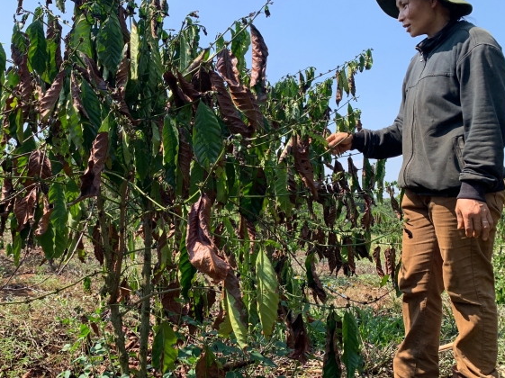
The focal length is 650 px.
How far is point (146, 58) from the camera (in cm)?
192.5
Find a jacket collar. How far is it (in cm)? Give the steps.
Position in the image: (437, 39)
Opposite edges: (419, 51), (458, 21)
Size in the image = sqrt((458 - 419)**2 + (51 - 21)**2) = 49 px
Actual size ~ 17.7 cm
Distance = focal length * actual size / size in the image = 650 * 17.7 / 49 = 234.8 cm
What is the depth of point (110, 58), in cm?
191.0
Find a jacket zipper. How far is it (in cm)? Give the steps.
Position in the image: (412, 121)
Opposite edges: (405, 184), (419, 49)
Size in the image = sqrt((419 - 405)**2 + (184 - 49)**2) = 136 px
Actual size ~ 50.0 cm
Distance = focal length * actual size / size in the image = 650 * 50.0 / 136 = 239.0 cm
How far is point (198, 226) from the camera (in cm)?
149.6
